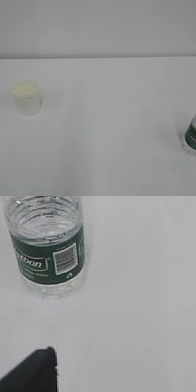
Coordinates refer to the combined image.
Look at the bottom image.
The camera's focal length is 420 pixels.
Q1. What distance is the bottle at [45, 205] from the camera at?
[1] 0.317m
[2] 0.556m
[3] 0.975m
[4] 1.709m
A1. [1]

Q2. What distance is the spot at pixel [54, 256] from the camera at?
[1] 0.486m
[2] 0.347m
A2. [2]

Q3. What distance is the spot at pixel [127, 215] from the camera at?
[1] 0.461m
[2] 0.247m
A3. [1]

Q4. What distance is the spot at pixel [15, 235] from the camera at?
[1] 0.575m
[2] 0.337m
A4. [2]

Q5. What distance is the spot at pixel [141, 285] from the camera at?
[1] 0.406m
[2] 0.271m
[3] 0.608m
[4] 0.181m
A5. [1]

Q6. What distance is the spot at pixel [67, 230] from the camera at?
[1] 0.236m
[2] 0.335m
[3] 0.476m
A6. [2]

